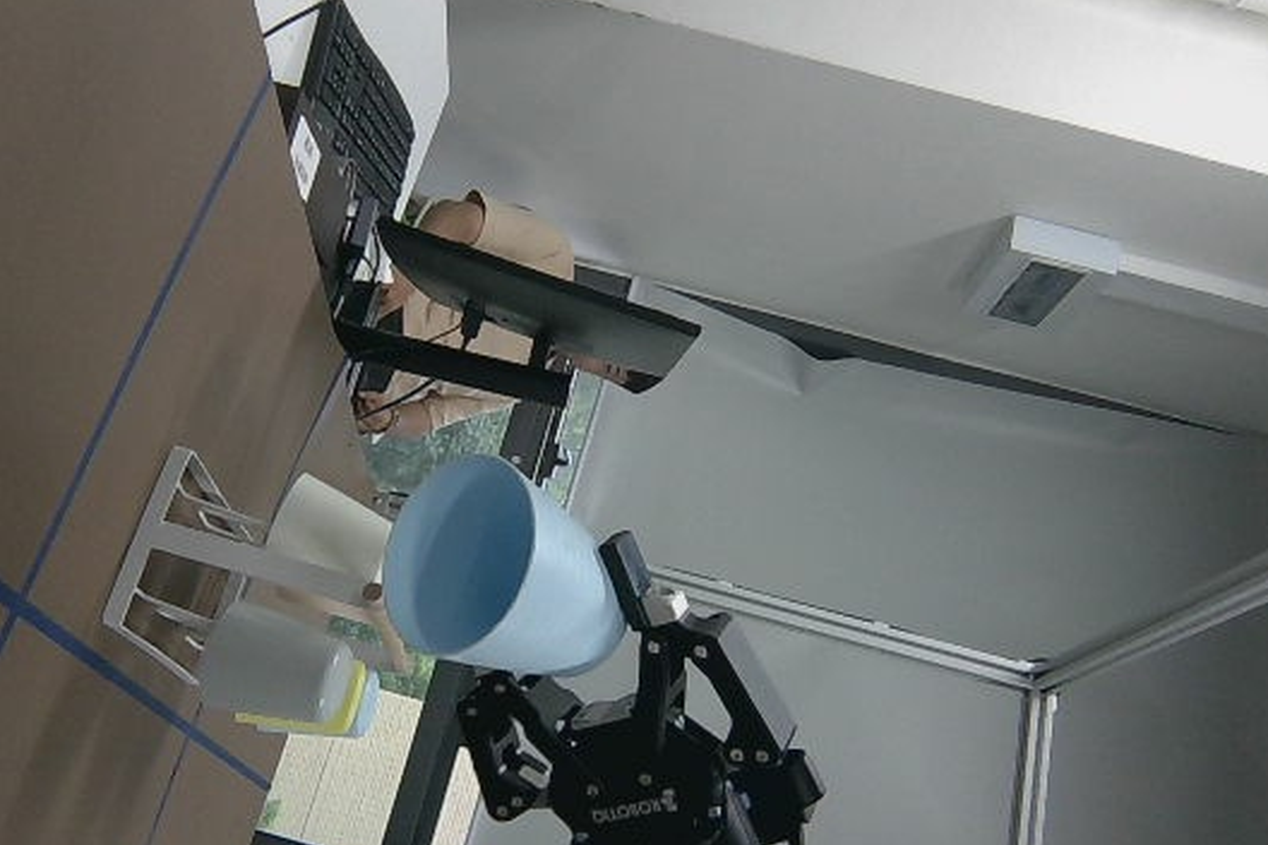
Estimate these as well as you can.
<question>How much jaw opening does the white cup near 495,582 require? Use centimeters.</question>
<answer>~10.4 centimeters</answer>
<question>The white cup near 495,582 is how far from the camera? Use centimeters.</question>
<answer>~46.9 centimeters</answer>
